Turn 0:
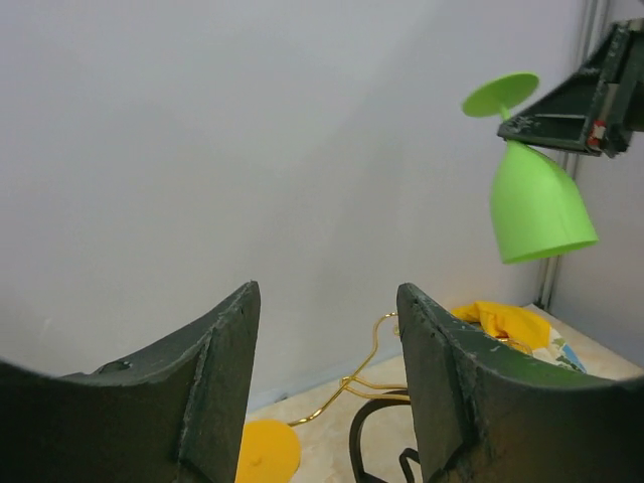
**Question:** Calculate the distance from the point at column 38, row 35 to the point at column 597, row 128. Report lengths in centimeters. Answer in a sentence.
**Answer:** The estimated distance from the point at column 597, row 128 to the point at column 38, row 35 is 54.9 cm.

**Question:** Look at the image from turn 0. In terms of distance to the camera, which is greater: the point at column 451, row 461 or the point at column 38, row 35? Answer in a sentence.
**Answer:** Of the point at column 451, row 461 and the point at column 38, row 35, the one with the larger depth is the point at column 38, row 35.

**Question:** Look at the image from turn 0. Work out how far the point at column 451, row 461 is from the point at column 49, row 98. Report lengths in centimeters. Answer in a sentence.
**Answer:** Between the point at column 451, row 461 and the point at column 49, row 98, the distance is 53.5 cm.

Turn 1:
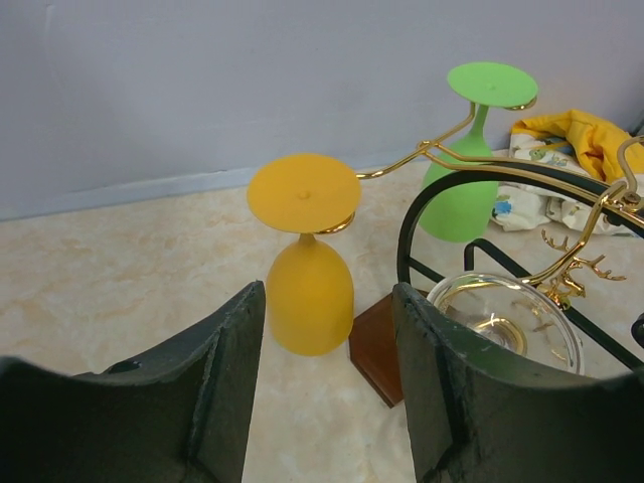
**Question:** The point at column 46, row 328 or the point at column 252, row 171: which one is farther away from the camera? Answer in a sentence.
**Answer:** Of the point at column 46, row 328 and the point at column 252, row 171, the more distant from the viewpoint is the point at column 252, row 171.

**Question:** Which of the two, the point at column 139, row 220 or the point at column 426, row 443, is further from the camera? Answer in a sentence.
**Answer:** Of the point at column 139, row 220 and the point at column 426, row 443, the camera is farther from the point at column 139, row 220.

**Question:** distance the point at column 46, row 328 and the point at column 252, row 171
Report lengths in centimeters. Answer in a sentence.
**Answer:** distance from the point at column 46, row 328 to the point at column 252, row 171 is roughly 34.5 cm

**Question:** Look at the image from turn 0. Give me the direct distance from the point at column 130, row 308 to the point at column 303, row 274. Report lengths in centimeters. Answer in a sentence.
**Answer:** The point at column 130, row 308 and the point at column 303, row 274 sit about 26.7 cm from each other.

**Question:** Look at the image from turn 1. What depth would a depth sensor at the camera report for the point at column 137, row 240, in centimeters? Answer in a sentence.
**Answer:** Measured from the camera, the point at column 137, row 240 is 53.7 cm away.

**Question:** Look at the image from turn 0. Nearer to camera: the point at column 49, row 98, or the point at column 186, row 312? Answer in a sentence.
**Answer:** Comparing the point at column 49, row 98 with the point at column 186, row 312, the nearer to the camera is the point at column 49, row 98.

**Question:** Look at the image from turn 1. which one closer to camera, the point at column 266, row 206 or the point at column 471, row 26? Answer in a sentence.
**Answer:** In the comparison between the point at column 266, row 206 and the point at column 471, row 26, the closer to the camera is the point at column 266, row 206.

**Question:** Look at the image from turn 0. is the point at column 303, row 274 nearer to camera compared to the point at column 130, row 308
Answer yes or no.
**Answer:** No

